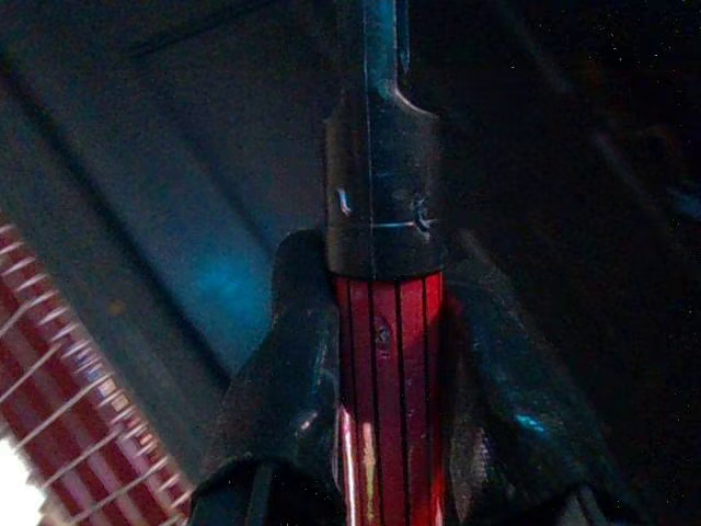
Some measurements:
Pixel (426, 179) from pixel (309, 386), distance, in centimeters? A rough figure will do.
4cm
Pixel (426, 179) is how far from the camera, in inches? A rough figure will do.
3in
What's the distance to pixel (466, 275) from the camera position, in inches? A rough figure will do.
3in
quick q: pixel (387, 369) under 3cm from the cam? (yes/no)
no
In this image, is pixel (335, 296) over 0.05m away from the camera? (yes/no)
yes
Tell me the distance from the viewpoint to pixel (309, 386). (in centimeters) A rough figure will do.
6cm
